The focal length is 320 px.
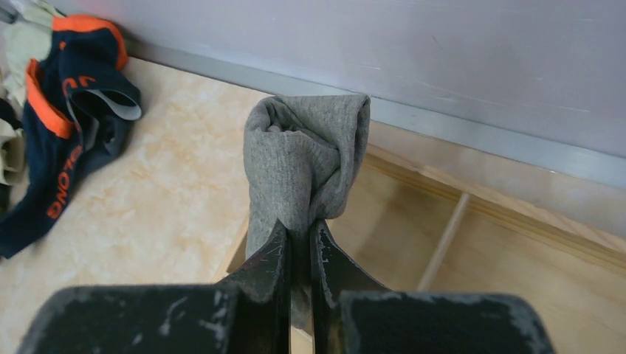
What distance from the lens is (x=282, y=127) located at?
0.474 ft

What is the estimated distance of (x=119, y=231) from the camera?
0.323m

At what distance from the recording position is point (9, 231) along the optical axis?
351mm

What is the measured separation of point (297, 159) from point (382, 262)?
0.401 ft

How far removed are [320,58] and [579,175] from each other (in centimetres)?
19.6

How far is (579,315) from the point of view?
6.55 inches

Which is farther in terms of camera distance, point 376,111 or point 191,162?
point 191,162

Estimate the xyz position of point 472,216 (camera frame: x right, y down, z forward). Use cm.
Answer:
(10.0, 2.3, 19.9)

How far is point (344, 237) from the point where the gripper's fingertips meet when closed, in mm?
84

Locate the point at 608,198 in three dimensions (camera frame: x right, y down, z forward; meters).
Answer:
(0.168, 0.011, 0.180)

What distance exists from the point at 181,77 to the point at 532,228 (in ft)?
1.146

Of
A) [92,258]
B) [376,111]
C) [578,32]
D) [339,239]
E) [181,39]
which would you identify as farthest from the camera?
[181,39]

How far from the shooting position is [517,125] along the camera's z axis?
21.5 centimetres

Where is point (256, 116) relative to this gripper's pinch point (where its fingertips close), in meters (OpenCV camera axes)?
(-0.020, -0.047, -0.012)

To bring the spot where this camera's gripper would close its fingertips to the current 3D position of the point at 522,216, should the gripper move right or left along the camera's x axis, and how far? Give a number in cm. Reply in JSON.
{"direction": "right", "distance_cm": 10.6}

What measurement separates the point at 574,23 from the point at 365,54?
0.118 m

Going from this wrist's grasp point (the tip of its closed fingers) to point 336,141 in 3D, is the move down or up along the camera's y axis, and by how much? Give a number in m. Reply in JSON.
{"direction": "up", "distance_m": 0.036}

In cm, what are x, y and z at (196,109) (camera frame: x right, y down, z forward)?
(-12.0, -7.2, 32.8)

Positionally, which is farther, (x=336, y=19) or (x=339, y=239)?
(x=339, y=239)

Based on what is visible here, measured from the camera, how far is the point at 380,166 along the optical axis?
0.724 feet

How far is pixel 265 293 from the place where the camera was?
6.7 cm

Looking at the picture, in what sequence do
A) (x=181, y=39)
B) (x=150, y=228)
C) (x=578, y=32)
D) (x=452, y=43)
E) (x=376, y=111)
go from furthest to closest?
(x=181, y=39) > (x=150, y=228) > (x=376, y=111) > (x=452, y=43) > (x=578, y=32)

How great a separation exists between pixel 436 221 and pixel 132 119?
330 mm

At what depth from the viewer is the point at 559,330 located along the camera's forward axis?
168 mm

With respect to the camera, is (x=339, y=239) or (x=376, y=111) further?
(x=376, y=111)

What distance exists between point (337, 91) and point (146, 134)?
21.7cm

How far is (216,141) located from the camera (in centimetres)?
30.5
